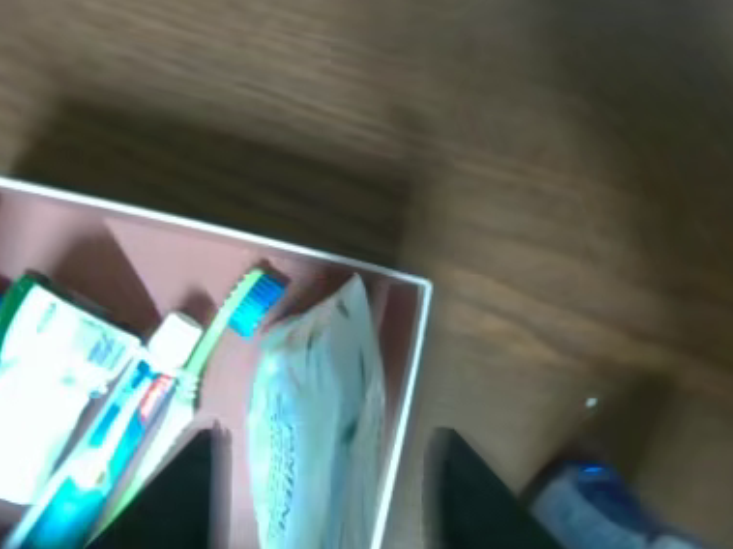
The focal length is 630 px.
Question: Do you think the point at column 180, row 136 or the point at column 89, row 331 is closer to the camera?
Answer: the point at column 89, row 331

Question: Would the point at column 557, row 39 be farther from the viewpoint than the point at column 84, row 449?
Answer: yes

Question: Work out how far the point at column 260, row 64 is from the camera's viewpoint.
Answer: 29.2 cm

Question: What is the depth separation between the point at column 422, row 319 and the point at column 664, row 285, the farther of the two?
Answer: 10.2 cm

